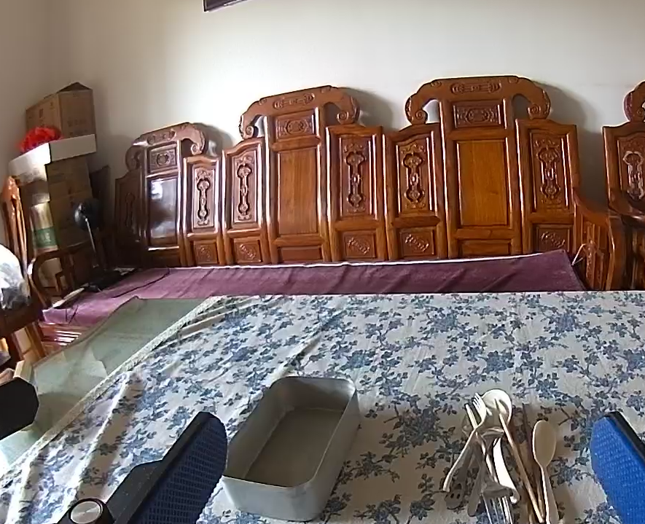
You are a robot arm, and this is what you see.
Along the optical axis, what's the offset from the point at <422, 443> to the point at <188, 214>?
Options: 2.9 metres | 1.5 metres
1.5 metres
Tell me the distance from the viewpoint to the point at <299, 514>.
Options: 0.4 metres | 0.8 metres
0.4 metres
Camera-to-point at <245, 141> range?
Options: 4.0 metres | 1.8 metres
1.8 metres
